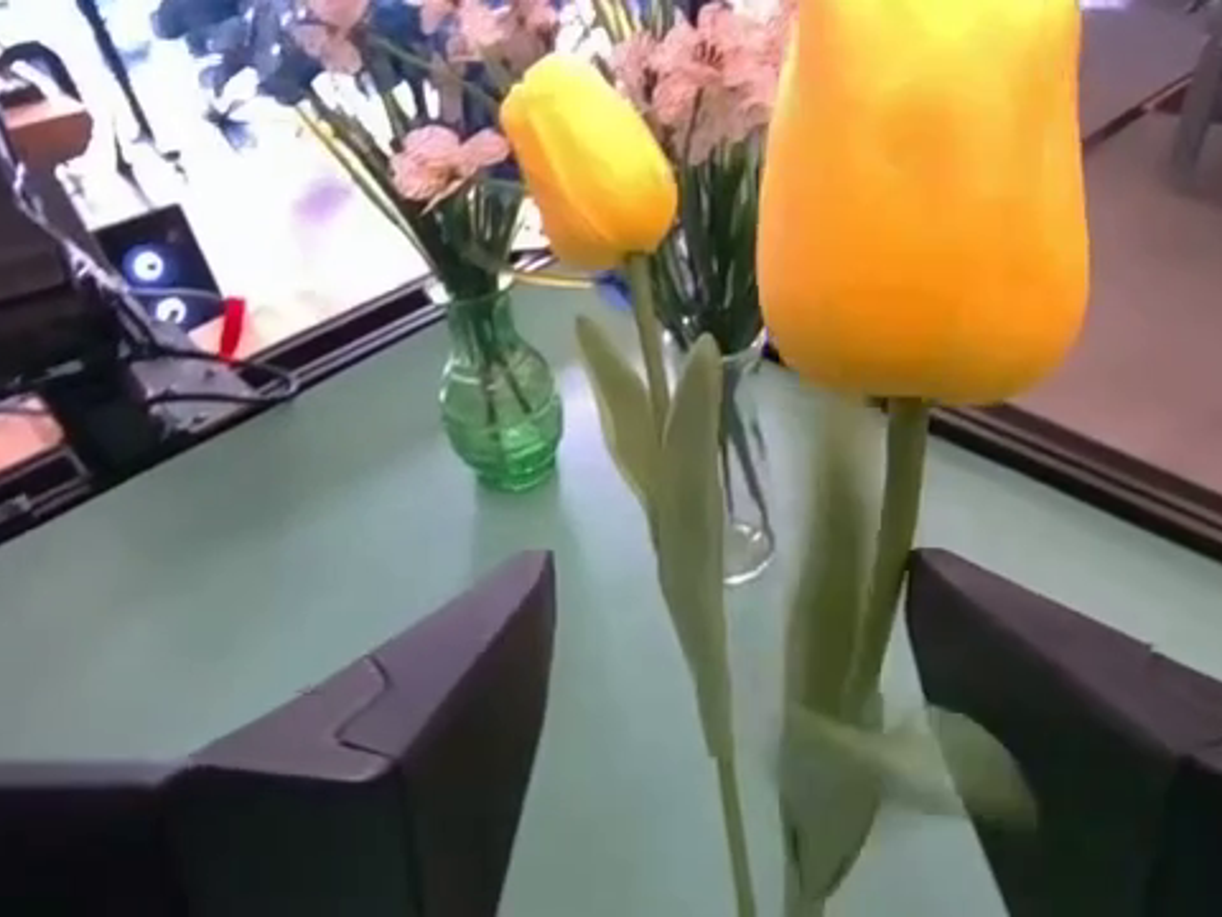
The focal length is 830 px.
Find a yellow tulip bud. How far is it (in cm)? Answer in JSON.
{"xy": [922, 240], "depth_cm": 9.3}
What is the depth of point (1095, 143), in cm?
311.7
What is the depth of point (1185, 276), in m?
2.342
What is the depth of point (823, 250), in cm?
9.7
